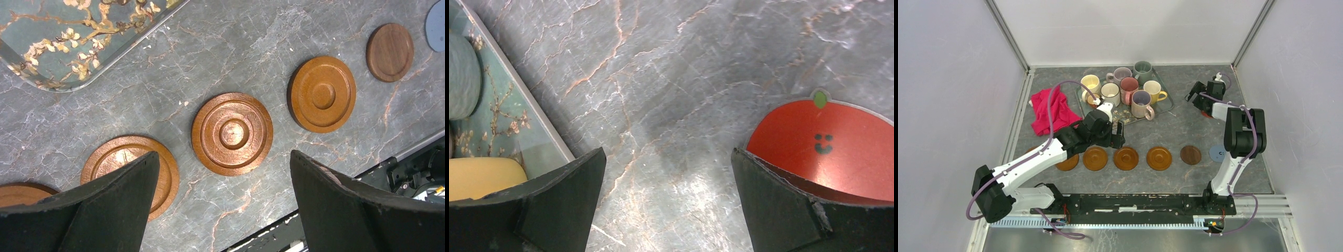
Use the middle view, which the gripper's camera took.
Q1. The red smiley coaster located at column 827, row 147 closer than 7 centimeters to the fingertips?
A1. No.

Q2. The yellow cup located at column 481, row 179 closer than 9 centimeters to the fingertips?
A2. No.

